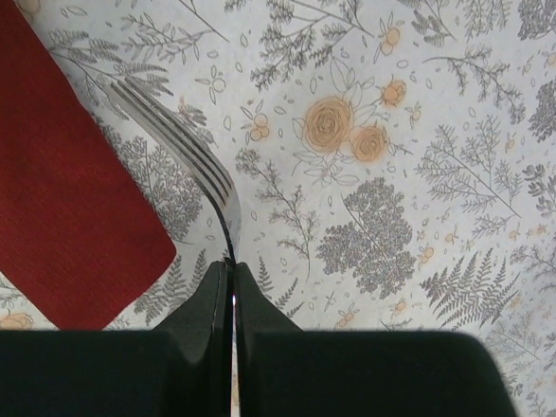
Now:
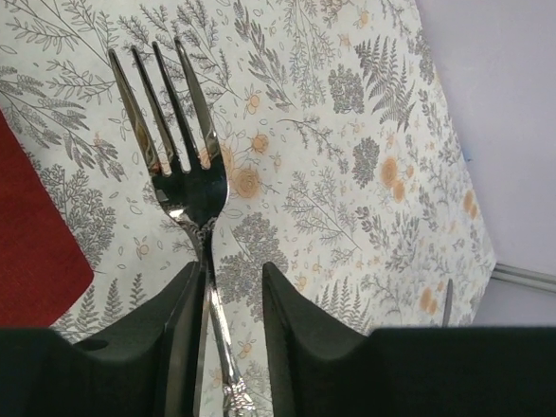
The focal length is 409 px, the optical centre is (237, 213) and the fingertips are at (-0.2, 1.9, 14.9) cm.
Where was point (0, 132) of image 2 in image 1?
[71, 114]
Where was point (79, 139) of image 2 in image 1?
[161, 107]
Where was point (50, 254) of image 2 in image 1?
[128, 236]
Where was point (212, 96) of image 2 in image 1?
[332, 36]
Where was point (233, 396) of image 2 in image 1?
out of view
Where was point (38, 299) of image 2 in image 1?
[117, 280]
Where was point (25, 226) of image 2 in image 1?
[102, 210]
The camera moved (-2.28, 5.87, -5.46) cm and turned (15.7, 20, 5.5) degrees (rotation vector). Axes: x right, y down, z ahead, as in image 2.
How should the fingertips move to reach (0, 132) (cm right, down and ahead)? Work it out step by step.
Same point in image 1: (71, 114)
Lens distortion: small
Corrected for the turn = (71, 114) rotated by (-15.7, -20, -5.5) degrees = (-130, 247)
Parallax in x = -130 − 0 = -130 px
Pixels from centre = -130 − 237 = -367 px
Depth = (focal length × move right − pixels from centre × move ahead) / parallax = (409 × (-2.28) − (-367) × (-5.46)) / (-130) = (-932.52 − 2003.82) / (-130) = -2936.34 / (-130) = 22.6 cm
Right of the camera ≈ -13.3 cm
Down from the camera ≈ -4.5 cm
From the fingertips = (right, down, depth) − fingertips = (-13.3, -4.5, 22.6) − (-0.2, 1.9, 14.9) = (-13.1, -6.4, 7.7) cm
If I closed now, would that point be between the fingertips? no
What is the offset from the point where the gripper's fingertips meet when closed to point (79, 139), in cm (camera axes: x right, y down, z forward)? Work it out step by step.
Same point in image 1: (161, 107)
Lens distortion: small
Corrected for the turn = (161, 107) rotated by (-15.7, -20, -5.5) degrees = (-5, 232)
Parallax in y = 232 − 139 = 93 px
Pixels from centre = 232 − 213 = 19 px
Depth = (focal length × move down − pixels from centre × move ahead) / parallax = (409 × 5.87 − 19 × (-5.46)) / 93 = (2400.83 − (-103.74)) / 93 = 2504.57 / 93 = 26.9 cm
Right of the camera = (x − centre x) × depth / focal length = (79 − 237) × 26.9 / 409 = -10.4 cm
Down from the camera = (y − centre y) × depth / focal length = (139 − 213) × 26.9 / 409 = -4.9 cm
From the fingertips = (right, down, depth) − fingertips = (-10.4, -4.9, 26.9) − (-0.2, 1.9, 14.9) = (-10.2, -6.8, 12.0) cm
If I closed now, would that point be between the fingertips? no
